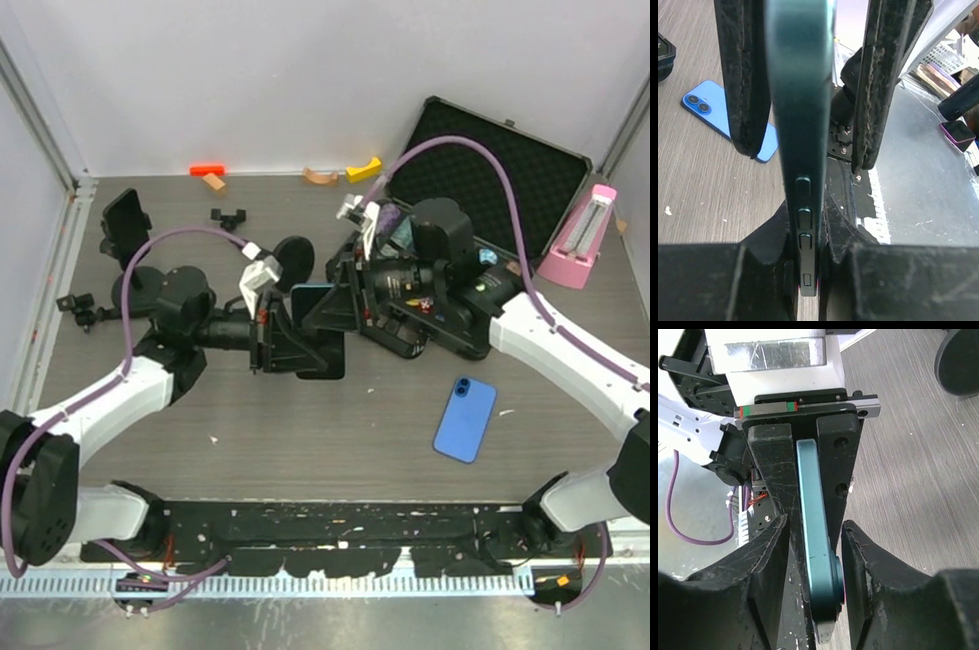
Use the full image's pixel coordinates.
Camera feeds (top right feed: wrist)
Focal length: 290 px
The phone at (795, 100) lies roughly 10.3 cm from the fingertips.
